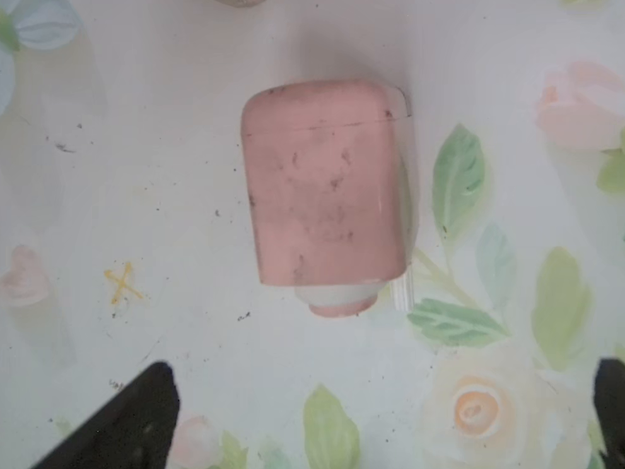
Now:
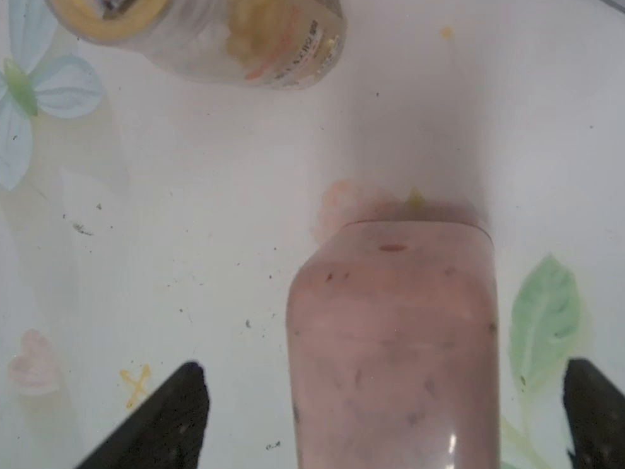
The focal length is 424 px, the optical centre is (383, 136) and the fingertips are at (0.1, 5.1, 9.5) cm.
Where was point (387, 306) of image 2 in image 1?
[313, 102]
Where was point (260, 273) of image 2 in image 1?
[224, 168]
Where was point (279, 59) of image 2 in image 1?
out of view
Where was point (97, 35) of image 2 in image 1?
out of view
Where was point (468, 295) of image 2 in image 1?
[370, 90]
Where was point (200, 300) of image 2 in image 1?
[173, 198]
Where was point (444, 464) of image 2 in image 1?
[358, 214]
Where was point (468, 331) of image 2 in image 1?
[371, 113]
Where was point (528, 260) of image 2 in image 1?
[443, 130]
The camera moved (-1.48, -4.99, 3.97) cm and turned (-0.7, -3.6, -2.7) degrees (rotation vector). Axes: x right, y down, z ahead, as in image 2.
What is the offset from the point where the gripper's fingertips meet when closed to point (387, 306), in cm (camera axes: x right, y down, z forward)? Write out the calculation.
Match in image 1: (313, 102)
Lens distortion: small
Without the rotation = (313, 102) rotated by (0.7, 3.6, 2.7) degrees = (342, 94)
Shift in y = 94 - 306 = -212 px
Pixels from centre = 94 - 136 = -42 px
Depth = (focal length · move down - pixels from centre · move ahead) / shift = (424 · (-4.99) - (-42) · 3.97) / (-212) = (-2115.76 - (-166.74)) / (-212) = -1949.02 / (-212) = 9.2 cm
Right of the camera ≈ 0.1 cm
Down from the camera ≈ 3.4 cm
From the fingertips = (right, down, depth) - fingertips = (0.1, 3.4, 9.2) - (0.1, 5.1, 9.5) = (0.0, -1.7, -0.3) cm
Between the fingers? maybe
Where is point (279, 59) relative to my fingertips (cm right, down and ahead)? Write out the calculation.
Match in image 1: out of view, so can't triangulate
Depth ≈ 13.6 cm
Right of the camera ≈ -3.3 cm
Down from the camera ≈ -2.3 cm
From the fingertips = (right, down, depth) - fingertips = (-3.3, -2.3, 13.6) - (0.1, 5.1, 9.5) = (-3.4, -7.4, 4.1) cm
Between the fingers? no
